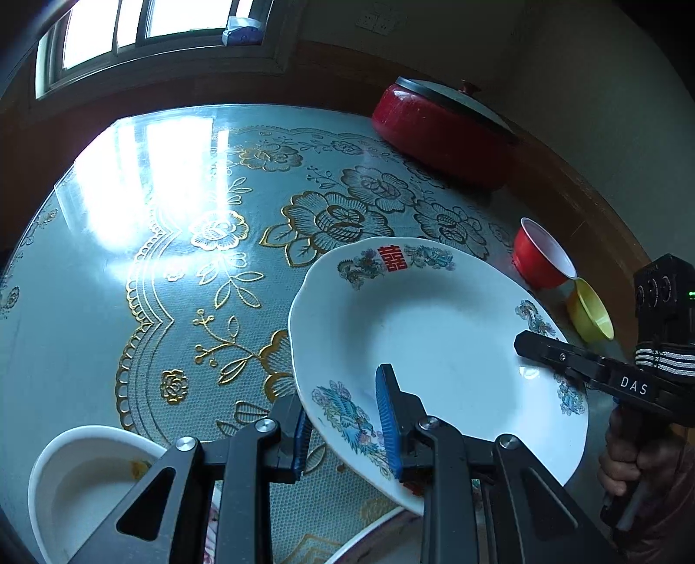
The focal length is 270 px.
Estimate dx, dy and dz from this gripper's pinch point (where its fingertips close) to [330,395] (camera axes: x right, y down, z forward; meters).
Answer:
(-0.006, 0.004, -0.025)

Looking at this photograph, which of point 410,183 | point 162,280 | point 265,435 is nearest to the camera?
point 265,435

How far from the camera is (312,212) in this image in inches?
10.22

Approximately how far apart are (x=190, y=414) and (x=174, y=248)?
0.138 m

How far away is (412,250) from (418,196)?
202mm

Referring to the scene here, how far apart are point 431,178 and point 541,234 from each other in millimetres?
208

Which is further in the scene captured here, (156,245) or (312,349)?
(156,245)

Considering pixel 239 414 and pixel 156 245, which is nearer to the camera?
pixel 239 414

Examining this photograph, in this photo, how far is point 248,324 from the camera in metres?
0.172

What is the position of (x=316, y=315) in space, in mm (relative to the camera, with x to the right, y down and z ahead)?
(-15, 6, 133)

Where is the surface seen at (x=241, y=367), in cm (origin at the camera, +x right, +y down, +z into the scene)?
(-6.5, 4.1, 15.4)

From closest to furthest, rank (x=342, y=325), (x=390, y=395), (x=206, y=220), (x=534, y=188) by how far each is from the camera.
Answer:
(x=390, y=395), (x=342, y=325), (x=206, y=220), (x=534, y=188)

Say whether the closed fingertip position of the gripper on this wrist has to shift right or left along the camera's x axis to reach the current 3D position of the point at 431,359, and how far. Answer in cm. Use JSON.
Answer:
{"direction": "right", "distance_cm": 5.6}

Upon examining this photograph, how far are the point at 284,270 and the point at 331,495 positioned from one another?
0.164 meters

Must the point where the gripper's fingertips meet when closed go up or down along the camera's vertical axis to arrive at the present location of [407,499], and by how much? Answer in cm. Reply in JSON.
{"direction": "down", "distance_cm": 3.2}

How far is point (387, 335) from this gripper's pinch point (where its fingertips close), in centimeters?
4.4

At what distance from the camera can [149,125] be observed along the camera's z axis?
31.8cm

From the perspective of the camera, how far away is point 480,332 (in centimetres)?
18.8

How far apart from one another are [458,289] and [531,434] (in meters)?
0.125

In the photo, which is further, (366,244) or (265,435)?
(366,244)

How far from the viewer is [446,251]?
7.92 inches

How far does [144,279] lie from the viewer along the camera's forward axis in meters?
0.165

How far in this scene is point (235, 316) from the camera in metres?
0.172

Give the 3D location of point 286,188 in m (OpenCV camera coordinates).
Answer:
(-0.067, -0.127, 0.274)

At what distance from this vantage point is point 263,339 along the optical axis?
0.557 ft

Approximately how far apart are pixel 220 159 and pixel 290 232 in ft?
0.569

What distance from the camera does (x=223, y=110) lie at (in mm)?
403
